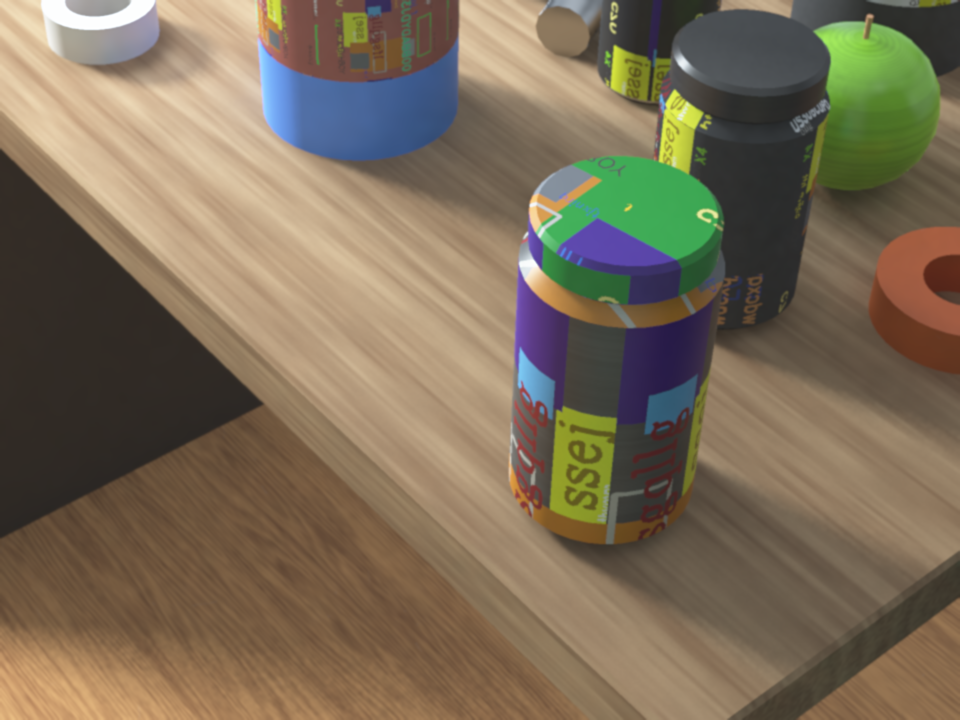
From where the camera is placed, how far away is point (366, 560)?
5.706 ft

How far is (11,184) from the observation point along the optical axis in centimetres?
151.8

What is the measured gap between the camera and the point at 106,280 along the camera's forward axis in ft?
5.421

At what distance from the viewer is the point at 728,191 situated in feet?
2.033

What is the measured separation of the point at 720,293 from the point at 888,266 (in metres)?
0.164

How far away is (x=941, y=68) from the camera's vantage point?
0.805 m

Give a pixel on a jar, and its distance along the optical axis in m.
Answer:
[749,144], 0.605 m

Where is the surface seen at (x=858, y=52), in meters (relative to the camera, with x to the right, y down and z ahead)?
(0.154, -0.125, 0.700)

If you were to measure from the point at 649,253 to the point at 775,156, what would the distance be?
0.122 meters

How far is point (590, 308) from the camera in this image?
51.6 cm

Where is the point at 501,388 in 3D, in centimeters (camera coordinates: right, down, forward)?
(0.8, 1.1, 64.4)

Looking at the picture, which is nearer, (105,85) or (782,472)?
(782,472)

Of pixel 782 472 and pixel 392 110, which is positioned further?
pixel 392 110

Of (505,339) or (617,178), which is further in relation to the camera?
(505,339)

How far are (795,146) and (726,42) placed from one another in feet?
0.148

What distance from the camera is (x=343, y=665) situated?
1.641 meters

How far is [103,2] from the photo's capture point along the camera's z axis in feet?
2.711

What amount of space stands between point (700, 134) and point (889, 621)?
0.180 metres
